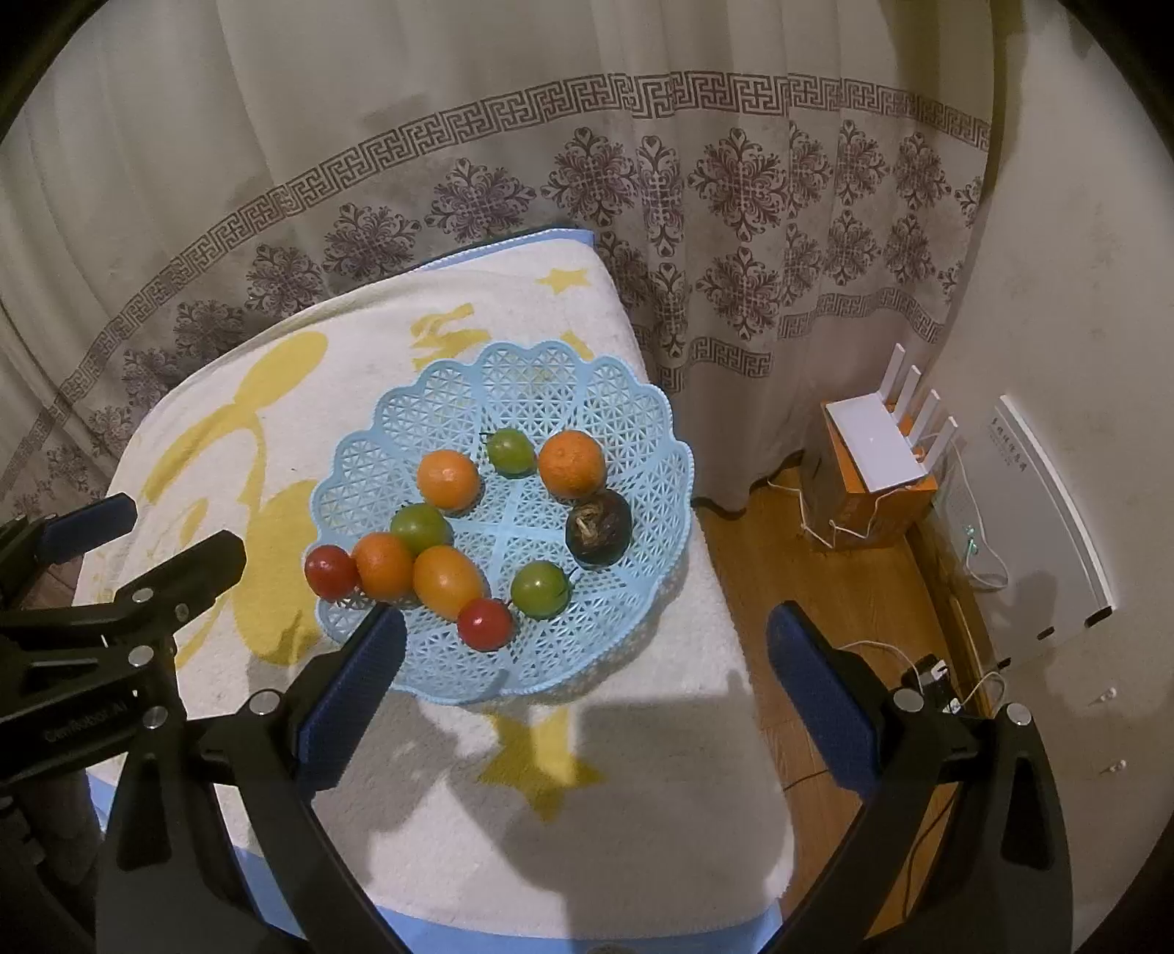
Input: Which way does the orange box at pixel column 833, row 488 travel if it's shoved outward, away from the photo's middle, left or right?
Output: Right.
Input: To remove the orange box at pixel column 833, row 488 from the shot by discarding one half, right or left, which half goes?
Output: Right.
